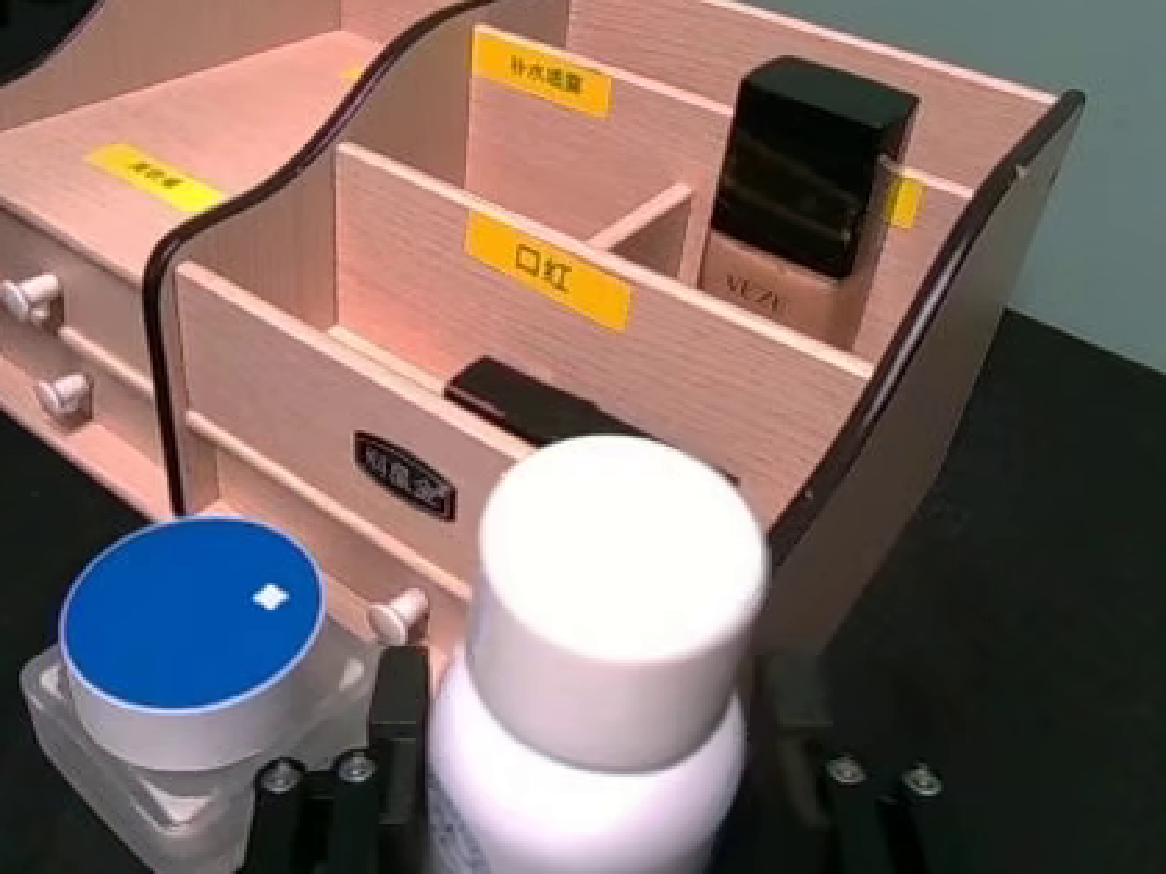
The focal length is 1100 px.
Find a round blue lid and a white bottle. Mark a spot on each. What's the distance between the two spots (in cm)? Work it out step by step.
Round blue lid: pixel (190, 614), depth ≈ 22.6 cm
White bottle: pixel (589, 731), depth ≈ 12.3 cm
Difference across the image ≈ 7.9 cm
Depth difference = 22.6 - 12.3 = 10.3 cm
Total distance = sqrt(difference across the image^2 + depth difference^2) = sqrt(7.9^2 + 10.3^2) = 13.0 cm
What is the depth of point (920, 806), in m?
0.13
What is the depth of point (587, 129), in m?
0.32
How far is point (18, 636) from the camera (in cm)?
28.0
